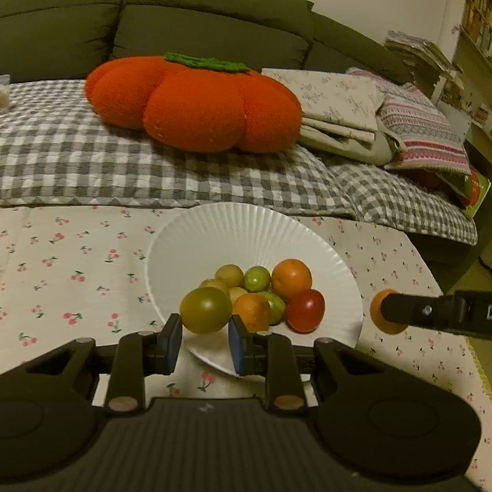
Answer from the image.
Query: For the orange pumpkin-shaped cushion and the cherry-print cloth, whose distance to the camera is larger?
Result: That's the orange pumpkin-shaped cushion.
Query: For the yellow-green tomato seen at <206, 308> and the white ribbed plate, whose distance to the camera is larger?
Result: That's the white ribbed plate.
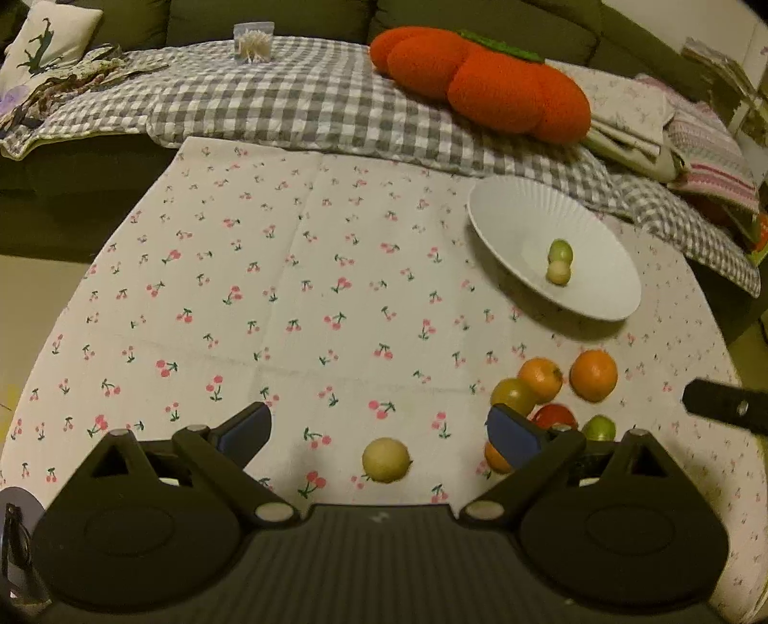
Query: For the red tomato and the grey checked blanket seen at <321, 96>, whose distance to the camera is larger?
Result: That's the grey checked blanket.
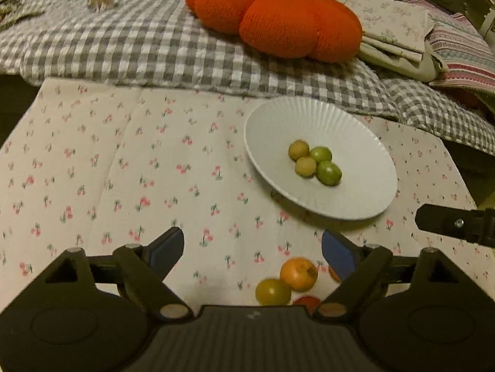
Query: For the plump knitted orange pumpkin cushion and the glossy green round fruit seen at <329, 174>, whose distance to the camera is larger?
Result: That's the plump knitted orange pumpkin cushion.
